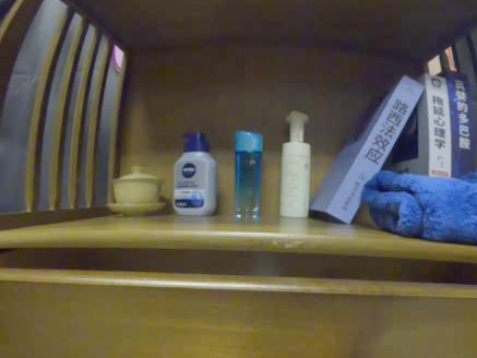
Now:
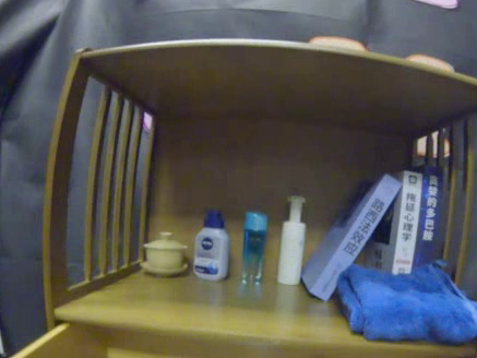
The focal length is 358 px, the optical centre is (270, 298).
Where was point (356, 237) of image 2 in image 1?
[379, 142]
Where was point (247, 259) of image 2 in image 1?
[240, 188]
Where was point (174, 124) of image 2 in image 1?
[149, 56]
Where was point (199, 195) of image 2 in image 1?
[179, 129]
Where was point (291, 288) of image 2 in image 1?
[299, 220]
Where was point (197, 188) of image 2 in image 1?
[176, 121]
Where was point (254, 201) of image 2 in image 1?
[246, 126]
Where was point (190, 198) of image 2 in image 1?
[168, 132]
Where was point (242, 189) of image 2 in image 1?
[231, 118]
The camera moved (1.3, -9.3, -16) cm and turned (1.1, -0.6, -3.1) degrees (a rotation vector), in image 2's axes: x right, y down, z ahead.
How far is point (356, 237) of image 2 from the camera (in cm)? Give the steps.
Same point in image 1: (379, 142)
Lens distortion: too large to triangulate
Depth ≈ 56.3 cm
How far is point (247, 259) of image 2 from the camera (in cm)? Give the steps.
Same point in image 1: (240, 188)
Lens distortion: too large to triangulate
Depth ≈ 67.2 cm
